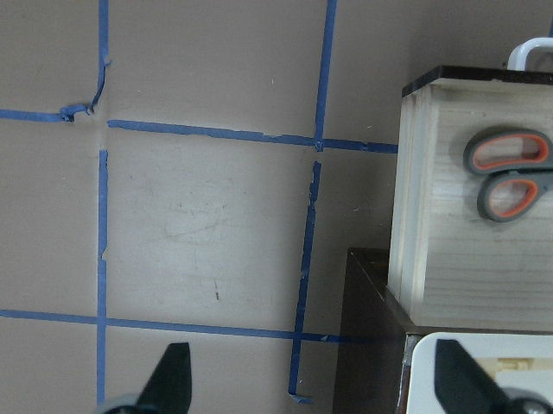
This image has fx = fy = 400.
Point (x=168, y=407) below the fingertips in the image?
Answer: yes
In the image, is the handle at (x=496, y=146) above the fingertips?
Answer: yes
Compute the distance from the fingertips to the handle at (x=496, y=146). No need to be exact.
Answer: 274 millimetres
